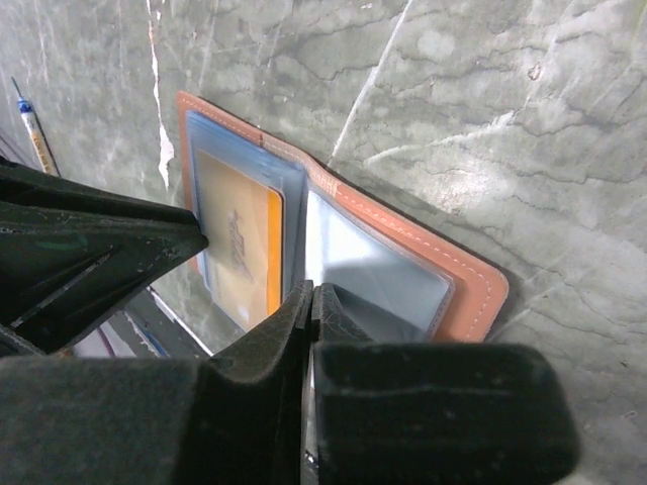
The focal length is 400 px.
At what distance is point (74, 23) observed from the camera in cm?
25.1

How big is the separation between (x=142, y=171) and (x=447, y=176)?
21.1 cm

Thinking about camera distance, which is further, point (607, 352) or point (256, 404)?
point (607, 352)

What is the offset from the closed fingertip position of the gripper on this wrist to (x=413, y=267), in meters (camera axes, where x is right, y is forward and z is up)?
(0.028, -0.030, 0.009)

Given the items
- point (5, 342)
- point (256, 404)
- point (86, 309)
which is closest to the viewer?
point (256, 404)

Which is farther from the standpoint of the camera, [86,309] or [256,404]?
[86,309]

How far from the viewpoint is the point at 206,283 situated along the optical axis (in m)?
0.218

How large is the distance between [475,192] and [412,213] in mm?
21

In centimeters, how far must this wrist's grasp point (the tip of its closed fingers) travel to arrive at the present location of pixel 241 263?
5.1

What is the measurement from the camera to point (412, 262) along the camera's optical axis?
0.120m

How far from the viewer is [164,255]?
0.180 meters

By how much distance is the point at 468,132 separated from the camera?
0.330 feet

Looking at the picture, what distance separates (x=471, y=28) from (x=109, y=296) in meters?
0.176

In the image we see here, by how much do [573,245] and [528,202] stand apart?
1.4cm

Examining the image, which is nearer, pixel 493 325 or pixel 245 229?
pixel 493 325

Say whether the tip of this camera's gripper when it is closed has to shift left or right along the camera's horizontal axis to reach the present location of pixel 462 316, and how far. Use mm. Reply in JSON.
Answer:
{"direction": "right", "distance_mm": 40}

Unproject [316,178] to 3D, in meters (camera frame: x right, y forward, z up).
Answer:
(-0.005, 0.139, 0.021)

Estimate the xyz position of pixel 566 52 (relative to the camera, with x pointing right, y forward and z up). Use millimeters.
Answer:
(49, 81, 39)

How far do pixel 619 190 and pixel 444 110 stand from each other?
44mm

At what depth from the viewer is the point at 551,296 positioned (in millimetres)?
99

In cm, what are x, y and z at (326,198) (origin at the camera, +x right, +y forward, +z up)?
(-0.2, 13.8, 1.4)

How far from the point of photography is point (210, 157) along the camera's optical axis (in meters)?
0.182

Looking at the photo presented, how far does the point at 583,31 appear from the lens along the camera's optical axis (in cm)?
7.8

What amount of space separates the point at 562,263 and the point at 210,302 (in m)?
0.199

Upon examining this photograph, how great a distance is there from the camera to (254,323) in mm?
191

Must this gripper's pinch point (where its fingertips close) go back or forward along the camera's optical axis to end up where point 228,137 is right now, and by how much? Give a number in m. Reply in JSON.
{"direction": "forward", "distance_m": 0.019}

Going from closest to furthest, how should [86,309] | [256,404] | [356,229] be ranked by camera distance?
[256,404] → [356,229] → [86,309]
